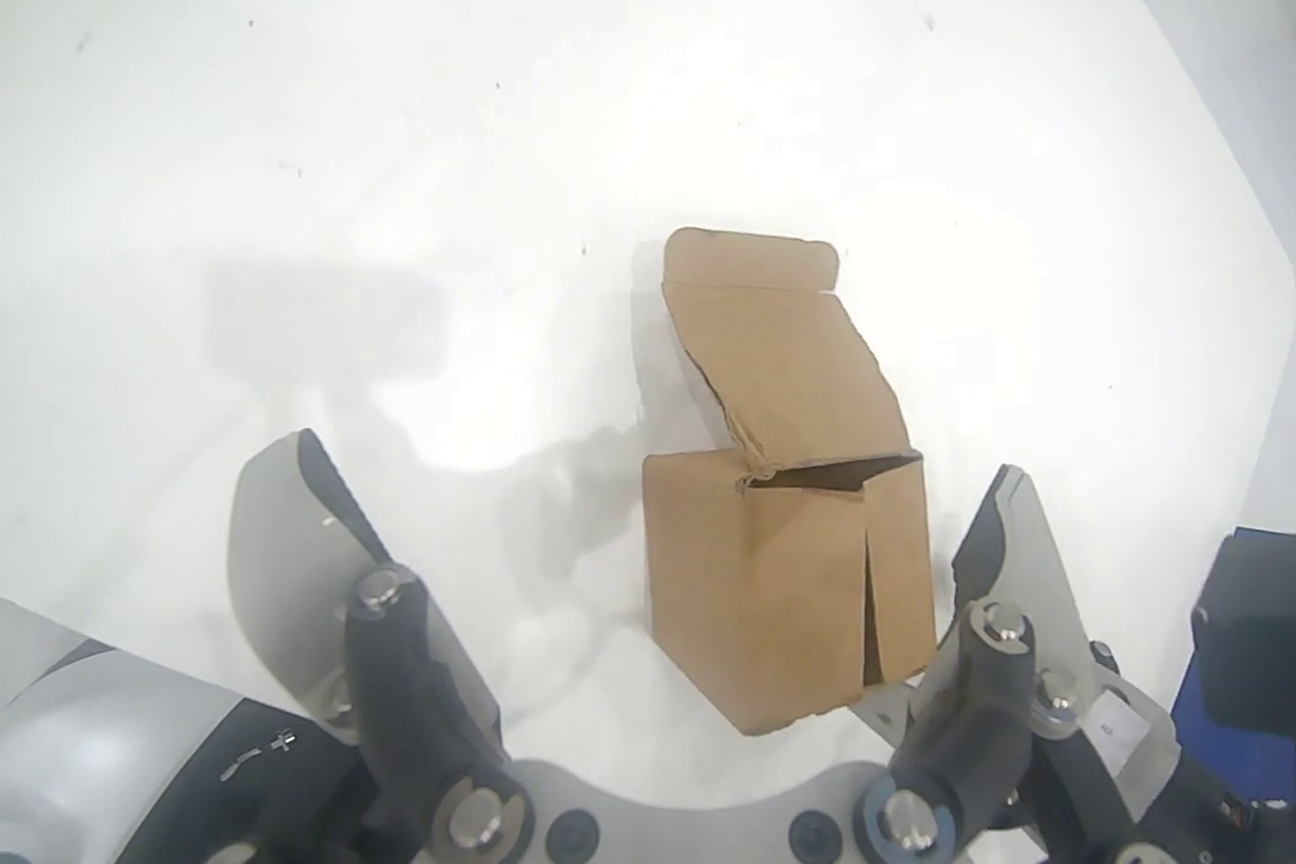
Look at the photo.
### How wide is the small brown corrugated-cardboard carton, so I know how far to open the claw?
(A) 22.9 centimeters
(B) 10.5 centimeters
(B)

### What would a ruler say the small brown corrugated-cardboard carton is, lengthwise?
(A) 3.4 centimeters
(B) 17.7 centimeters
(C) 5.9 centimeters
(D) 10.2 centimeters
(B)

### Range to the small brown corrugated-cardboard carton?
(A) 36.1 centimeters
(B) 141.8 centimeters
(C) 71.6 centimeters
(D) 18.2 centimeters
(D)

